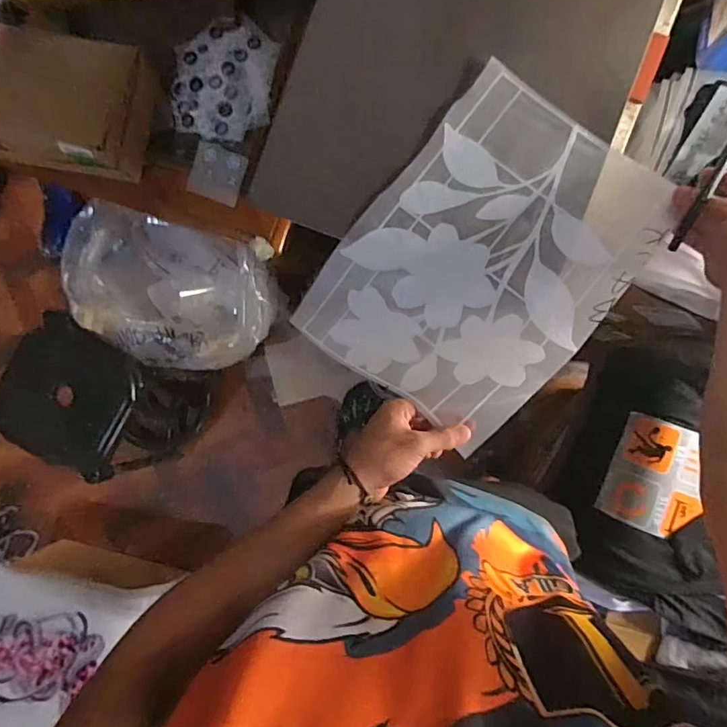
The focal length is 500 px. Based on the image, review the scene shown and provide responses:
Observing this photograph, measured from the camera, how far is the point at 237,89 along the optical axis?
0.890m

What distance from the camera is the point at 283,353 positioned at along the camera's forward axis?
4.772 ft

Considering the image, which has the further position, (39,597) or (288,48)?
(39,597)

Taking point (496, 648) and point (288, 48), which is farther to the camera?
point (288, 48)

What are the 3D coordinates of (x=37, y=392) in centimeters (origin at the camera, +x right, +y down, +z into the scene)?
(-68.9, 6.0, 106.4)

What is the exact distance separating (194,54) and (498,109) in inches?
23.92

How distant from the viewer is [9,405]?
1.032 m

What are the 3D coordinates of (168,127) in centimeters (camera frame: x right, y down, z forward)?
(-35.8, -43.5, 92.7)

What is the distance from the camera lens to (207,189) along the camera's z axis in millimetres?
893

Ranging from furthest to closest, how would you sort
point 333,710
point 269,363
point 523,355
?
point 269,363 > point 523,355 > point 333,710

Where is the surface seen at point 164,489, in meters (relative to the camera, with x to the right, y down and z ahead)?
(-0.562, 0.357, 1.419)

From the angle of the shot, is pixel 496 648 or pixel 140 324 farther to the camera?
pixel 140 324

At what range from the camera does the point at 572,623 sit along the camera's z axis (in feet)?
1.176

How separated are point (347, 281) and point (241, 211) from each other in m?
0.388

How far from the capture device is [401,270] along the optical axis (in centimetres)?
59.9

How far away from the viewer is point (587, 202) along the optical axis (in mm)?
574

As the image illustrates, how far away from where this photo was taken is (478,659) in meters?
0.295

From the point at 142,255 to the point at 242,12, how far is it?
566 mm

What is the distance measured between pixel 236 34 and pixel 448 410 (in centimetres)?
79.7

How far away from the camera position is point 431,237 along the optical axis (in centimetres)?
59.1

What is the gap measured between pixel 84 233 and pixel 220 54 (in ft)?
1.541

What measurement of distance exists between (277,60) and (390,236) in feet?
1.729

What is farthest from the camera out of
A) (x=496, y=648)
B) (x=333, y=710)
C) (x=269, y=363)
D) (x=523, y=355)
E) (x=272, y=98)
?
(x=269, y=363)
